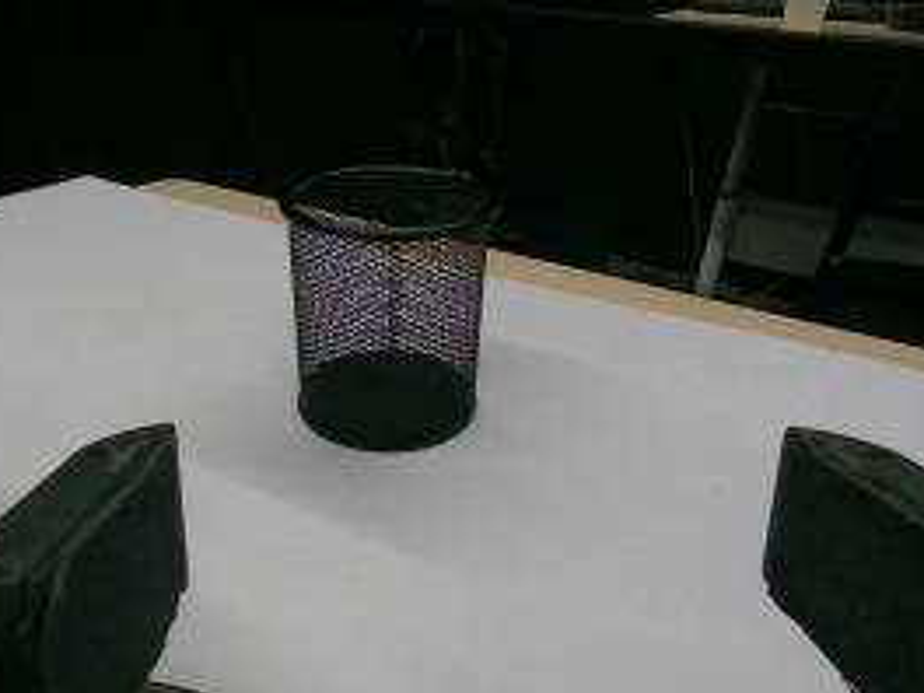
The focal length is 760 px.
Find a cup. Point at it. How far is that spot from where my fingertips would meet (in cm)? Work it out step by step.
Where the fingertips would meet: pixel (467, 463), depth ≈ 11.2 cm
Cup: pixel (362, 309), depth ≈ 29.3 cm
Forward = object depth - fingertip depth = 29.3 - 11.2 = 18.1 cm
Right of the fingertips ≈ -2.6 cm
Down from the fingertips ≈ -4.8 cm
Straight-line distance = √(forward² + right² + down²) = √(18.1² + (-2.6)² + (-4.8)²) = 18.9 cm
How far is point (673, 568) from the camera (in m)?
0.270
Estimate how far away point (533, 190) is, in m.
1.983
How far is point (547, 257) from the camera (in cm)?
201.8
